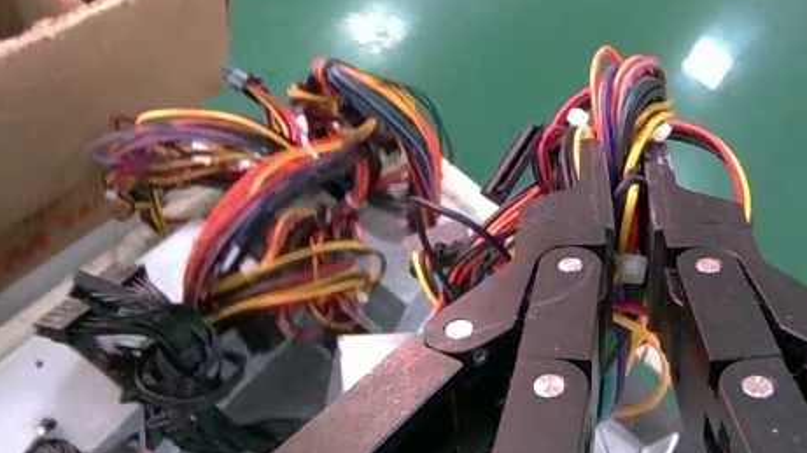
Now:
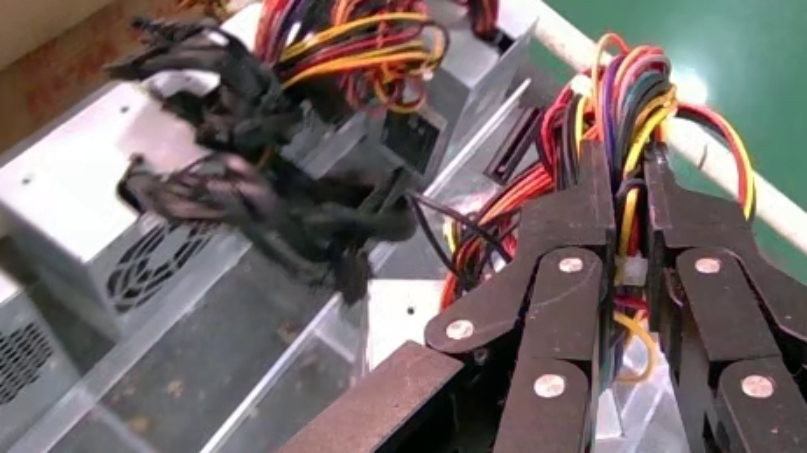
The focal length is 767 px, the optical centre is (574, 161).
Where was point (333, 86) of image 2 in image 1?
[265, 316]
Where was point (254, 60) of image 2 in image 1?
[187, 300]
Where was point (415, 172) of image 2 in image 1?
hidden
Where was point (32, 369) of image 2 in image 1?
out of view
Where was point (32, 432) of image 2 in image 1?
out of view
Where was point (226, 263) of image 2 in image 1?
out of view
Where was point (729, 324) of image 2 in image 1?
on the gripper
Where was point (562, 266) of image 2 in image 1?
on the gripper
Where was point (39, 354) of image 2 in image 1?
out of view
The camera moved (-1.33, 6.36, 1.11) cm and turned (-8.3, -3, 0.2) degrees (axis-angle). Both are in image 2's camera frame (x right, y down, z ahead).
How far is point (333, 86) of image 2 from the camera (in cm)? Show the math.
Match in image 1: (265, 316)
Lens distortion: small
With the camera's turn undone = (265, 316) rotated by (8.3, 3, -0.2) degrees = (316, 202)
Disparity in y = 202 - 86 = 116 px
Pixels from centre = 202 - 161 = 41 px
Depth = (focal length × move down - pixels from centre × move ahead) / disparity = (767 × 6.36 - 41 × 1.11) / 116 = (4878.12 - 45.51) / 116 = 4832.61 / 116 = 41.7 cm
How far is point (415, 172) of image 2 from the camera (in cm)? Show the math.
Match in image 1: hidden, so can't triangulate
Depth by eye ≈ 57.1 cm
